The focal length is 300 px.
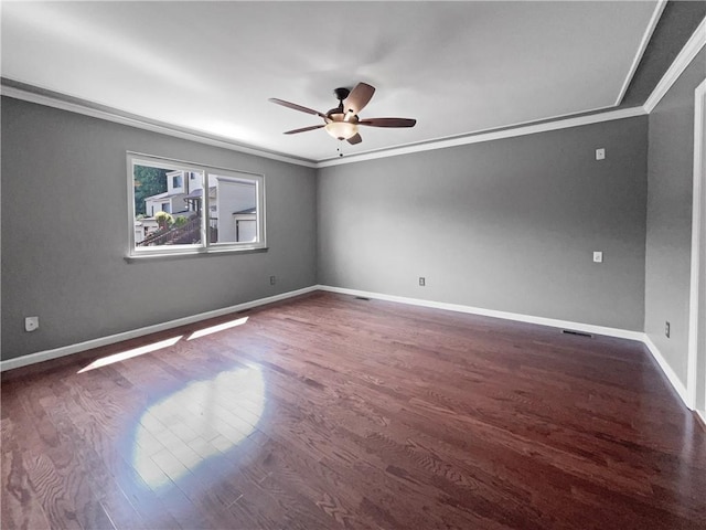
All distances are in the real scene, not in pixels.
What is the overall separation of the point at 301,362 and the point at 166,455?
1275 millimetres

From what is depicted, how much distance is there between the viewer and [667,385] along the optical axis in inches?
90.7

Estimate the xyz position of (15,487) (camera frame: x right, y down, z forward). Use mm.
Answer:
(-1611, 1063, 1438)

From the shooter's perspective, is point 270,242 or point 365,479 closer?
point 365,479

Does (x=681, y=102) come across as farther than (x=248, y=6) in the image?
Yes

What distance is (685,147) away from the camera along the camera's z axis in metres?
2.19

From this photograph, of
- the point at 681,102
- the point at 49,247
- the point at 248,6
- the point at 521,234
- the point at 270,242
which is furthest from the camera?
the point at 270,242

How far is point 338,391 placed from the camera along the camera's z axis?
7.50 feet

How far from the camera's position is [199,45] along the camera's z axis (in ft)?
6.64

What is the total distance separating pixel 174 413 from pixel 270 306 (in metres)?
2.80

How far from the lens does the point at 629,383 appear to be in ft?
7.72

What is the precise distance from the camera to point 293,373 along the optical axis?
257cm

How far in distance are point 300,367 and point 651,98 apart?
4184 mm

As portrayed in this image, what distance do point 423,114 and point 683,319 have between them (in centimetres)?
286

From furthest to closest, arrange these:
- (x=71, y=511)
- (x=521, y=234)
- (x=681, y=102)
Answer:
(x=521, y=234) → (x=681, y=102) → (x=71, y=511)

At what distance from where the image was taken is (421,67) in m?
2.34

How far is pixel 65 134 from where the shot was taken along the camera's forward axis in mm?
2893

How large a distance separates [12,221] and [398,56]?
353 cm

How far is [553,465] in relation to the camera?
155cm

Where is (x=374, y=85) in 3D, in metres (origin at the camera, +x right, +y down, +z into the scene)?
(0.19, -1.57, 2.63)

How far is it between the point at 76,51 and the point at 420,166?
3.92 meters

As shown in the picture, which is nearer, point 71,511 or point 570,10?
point 71,511

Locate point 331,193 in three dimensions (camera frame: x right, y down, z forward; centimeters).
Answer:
(-40, -134, 566)
